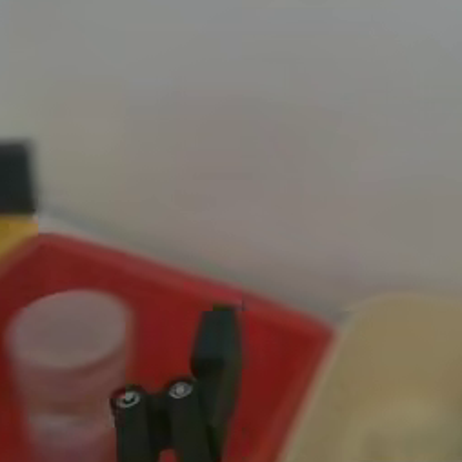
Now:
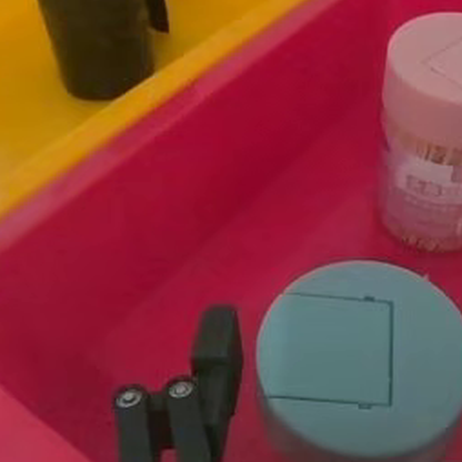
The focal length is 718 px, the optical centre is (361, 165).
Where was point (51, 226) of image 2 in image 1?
out of view
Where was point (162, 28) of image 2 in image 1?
out of view
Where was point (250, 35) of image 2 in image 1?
out of view
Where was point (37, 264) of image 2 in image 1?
out of view
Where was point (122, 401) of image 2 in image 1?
on the gripper
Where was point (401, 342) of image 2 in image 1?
out of view
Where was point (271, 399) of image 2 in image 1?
out of view
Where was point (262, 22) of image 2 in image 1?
out of view
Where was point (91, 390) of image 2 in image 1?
out of view
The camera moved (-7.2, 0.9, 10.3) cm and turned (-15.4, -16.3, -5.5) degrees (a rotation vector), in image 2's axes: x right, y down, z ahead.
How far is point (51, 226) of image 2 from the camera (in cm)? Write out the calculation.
In image 1: out of view, so can't triangulate
Depth by eye: about 20.1 cm
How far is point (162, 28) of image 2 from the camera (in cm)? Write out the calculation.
In image 1: out of view, so can't triangulate
Depth by eye: about 36.6 cm
